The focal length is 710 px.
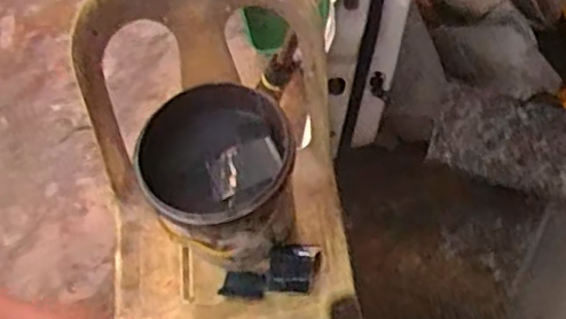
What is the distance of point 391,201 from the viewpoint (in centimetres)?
166.2

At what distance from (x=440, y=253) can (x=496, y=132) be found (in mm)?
429

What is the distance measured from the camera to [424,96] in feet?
5.413

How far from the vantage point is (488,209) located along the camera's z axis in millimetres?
1600

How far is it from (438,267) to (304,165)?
51.0 centimetres

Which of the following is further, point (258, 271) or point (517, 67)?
point (517, 67)

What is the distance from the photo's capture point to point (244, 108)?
112.3 centimetres

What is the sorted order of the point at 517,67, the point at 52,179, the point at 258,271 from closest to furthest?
1. the point at 258,271
2. the point at 517,67
3. the point at 52,179

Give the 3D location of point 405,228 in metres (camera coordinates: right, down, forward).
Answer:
(0.281, 0.157, 1.639)

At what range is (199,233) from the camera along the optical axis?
106.4cm

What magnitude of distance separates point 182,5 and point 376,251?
79.6 centimetres

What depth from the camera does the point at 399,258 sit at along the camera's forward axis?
5.312ft

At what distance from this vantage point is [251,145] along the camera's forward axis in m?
1.114

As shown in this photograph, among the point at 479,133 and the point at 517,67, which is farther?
the point at 517,67

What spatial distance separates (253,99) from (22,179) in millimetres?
874

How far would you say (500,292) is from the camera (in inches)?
60.77

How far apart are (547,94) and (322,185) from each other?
1.886 ft

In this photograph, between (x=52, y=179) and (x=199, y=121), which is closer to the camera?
(x=199, y=121)

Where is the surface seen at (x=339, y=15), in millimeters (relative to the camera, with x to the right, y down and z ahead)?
(95, -241, 1175)

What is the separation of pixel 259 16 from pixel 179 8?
0.793 meters

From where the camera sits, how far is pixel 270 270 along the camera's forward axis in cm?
120.1

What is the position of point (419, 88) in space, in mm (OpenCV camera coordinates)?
(322, -166, 1651)

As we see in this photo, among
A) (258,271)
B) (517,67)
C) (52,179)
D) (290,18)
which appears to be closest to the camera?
(290,18)
